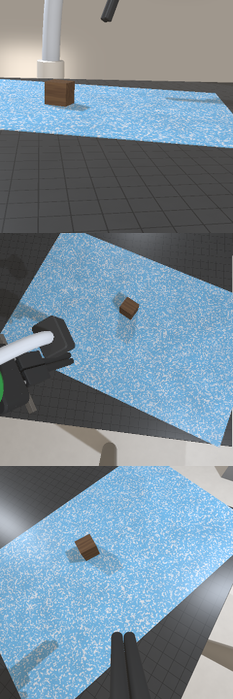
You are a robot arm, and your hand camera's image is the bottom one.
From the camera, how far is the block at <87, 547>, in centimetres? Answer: Approx. 28.1 centimetres.
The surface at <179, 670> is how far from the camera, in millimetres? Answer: Approx. 242 millimetres.
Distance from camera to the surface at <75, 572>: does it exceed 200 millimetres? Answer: Yes.
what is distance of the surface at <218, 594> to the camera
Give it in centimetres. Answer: Approx. 27.3 centimetres.
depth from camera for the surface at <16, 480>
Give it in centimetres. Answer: Approx. 41.7 centimetres.
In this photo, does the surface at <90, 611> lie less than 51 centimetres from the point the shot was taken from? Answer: Yes.
